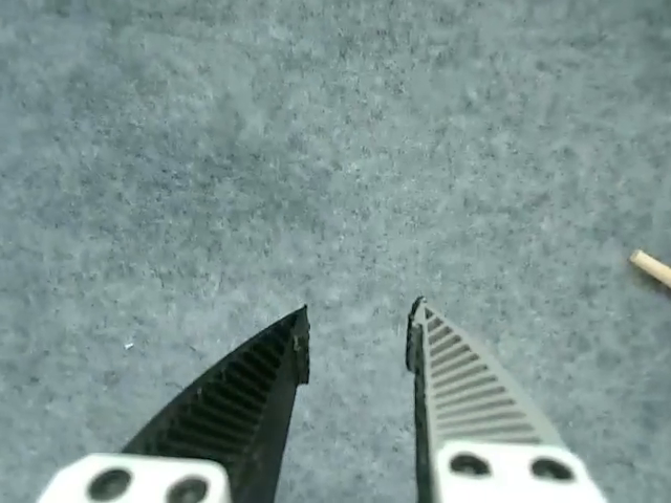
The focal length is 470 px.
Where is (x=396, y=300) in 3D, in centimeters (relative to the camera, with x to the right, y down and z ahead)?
(2.3, 1.8, 17.0)

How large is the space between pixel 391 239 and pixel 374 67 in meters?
0.060

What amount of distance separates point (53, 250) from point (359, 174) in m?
0.119

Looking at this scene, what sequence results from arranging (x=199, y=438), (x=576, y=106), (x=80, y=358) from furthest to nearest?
(x=80, y=358)
(x=576, y=106)
(x=199, y=438)

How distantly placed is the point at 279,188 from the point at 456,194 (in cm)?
6.3

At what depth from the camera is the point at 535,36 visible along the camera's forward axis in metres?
0.160

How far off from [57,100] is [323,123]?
99 mm

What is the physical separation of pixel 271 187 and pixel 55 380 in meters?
0.112

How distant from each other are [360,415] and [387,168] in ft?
0.295

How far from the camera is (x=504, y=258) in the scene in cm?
16.6

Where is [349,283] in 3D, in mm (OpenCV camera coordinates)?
(6, 12, 171)

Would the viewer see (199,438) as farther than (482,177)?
No

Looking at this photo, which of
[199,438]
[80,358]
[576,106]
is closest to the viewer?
[199,438]

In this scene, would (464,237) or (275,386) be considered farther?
(464,237)

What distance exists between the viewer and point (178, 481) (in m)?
0.071

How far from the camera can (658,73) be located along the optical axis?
0.158 metres

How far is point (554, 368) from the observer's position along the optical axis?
0.549ft

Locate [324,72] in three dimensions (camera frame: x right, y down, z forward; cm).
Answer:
(-0.3, -6.3, 16.7)

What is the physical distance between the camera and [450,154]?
166mm

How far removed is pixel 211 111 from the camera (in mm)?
172

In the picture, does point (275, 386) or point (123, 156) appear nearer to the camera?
point (275, 386)

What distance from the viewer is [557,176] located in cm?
16.3

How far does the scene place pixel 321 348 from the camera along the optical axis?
17.3 cm
